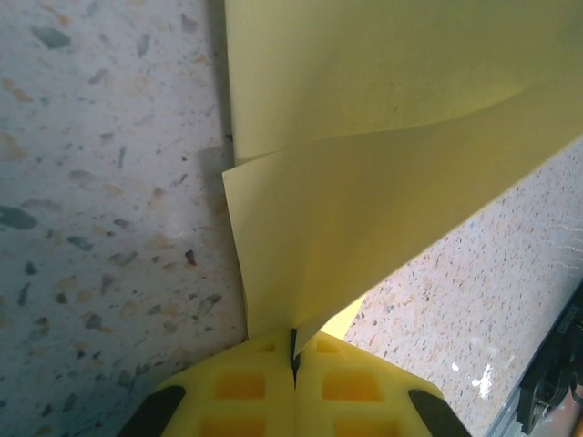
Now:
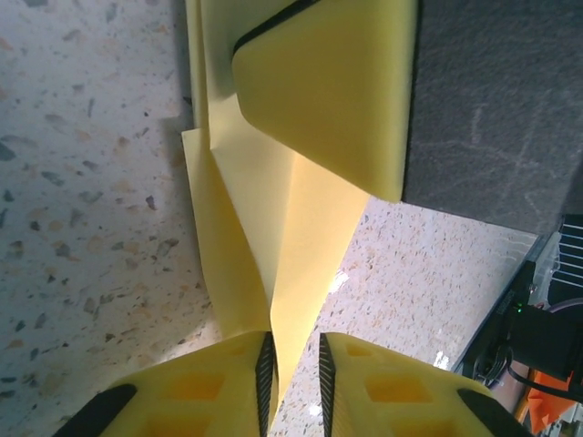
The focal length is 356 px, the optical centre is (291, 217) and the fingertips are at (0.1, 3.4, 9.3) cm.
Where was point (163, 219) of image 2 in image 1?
[204, 274]
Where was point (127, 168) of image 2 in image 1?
[163, 222]
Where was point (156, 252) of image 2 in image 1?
[197, 311]
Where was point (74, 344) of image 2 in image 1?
[108, 423]
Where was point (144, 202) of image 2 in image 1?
[183, 258]
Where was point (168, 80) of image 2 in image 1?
[209, 117]
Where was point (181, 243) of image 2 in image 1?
[225, 298]
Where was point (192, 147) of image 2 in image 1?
[234, 186]
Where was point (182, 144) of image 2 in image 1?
[223, 186]
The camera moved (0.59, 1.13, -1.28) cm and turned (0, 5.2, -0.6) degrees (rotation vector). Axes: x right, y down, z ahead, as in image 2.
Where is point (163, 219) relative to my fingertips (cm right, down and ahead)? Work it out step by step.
Match in image 1: (204, 274)
Lens distortion: small
Corrected for the turn = (204, 274) rotated by (0, -5.2, 0.6) degrees = (168, 274)
Shift in y = 274 − 219 = 55 px
Pixels from centre = 274 − 217 = 57 px
Depth = (focal length × move down − pixels from centre × move ahead) ÷ shift = (356 × 1.13 − 57 × (-1.28)) ÷ 55 = (402.28 − (-72.96)) ÷ 55 = 475.24 ÷ 55 = 8.6 cm
Right of the camera = (x − centre x) × depth ÷ focal length = (163 − 291) × 8.6 ÷ 356 = -3.1 cm
Down from the camera = (y − centre y) × depth ÷ focal length = (219 − 217) × 8.6 ÷ 356 = 0.0 cm
From the fingertips = (right, down, depth) − fingertips = (-3.1, 0.0, 8.6) − (0.1, 3.4, 9.3) = (-3.2, -3.4, -0.7) cm
If I closed now, would that point be between the fingertips? no
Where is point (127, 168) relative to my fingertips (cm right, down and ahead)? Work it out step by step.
Match in image 1: (163, 222)
Lens distortion: small
Corrected for the turn = (163, 222) rotated by (0, -5.2, 0.6) degrees = (125, 221)
Shift in y = 221 − 168 = 53 px
Pixels from centre = 221 − 217 = 4 px
Depth = (focal length × move down − pixels from centre × move ahead) ÷ shift = (356 × 1.13 − 4 × (-1.28)) ÷ 53 = (402.28 − (-5.12)) ÷ 53 = 407.4 ÷ 53 = 7.7 cm
Right of the camera = (x − centre x) × depth ÷ focal length = (127 − 291) × 7.7 ÷ 356 = -3.5 cm
Down from the camera = (y − centre y) × depth ÷ focal length = (168 − 217) × 7.7 ÷ 356 = -1.1 cm
From the fingertips = (right, down, depth) − fingertips = (-3.5, -1.1, 7.7) − (0.1, 3.4, 9.3) = (-3.6, -4.5, -1.6) cm
If I closed now, would that point be between the fingertips? no
